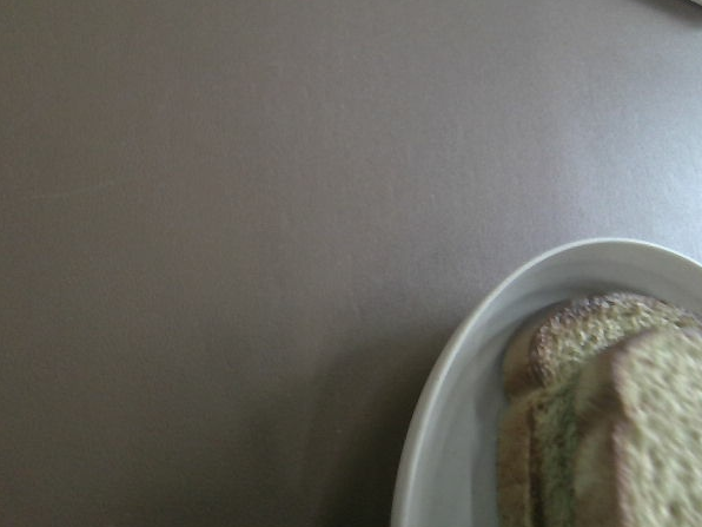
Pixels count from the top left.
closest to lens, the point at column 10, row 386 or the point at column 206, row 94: The point at column 10, row 386.
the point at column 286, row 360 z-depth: 168 millimeters.
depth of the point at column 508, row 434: 173 millimeters.
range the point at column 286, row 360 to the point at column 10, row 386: 73 millimeters.
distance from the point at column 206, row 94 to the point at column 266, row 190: 38 millimeters.
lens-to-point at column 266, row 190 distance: 182 millimeters.
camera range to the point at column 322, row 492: 161 millimeters.
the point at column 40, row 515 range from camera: 134 millimeters.
